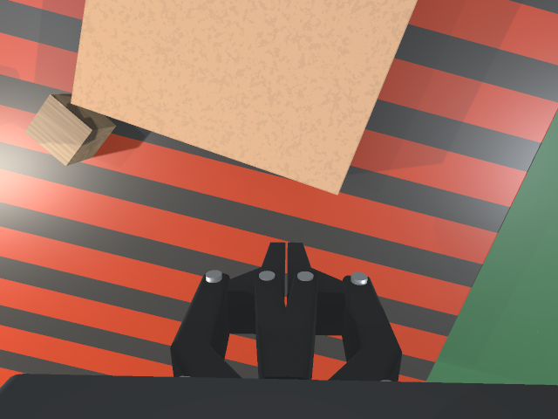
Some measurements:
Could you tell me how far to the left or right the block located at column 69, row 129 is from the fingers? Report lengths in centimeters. Left by 14.7 cm.
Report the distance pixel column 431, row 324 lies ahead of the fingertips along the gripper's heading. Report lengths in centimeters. 14.7 cm.
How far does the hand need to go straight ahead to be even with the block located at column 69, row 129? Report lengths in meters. 0.125 m.
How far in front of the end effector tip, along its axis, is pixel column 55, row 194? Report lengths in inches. 6.2 in.
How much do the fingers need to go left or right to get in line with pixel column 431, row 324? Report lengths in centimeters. Right by 12.7 cm.
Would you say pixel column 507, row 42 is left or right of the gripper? Right.
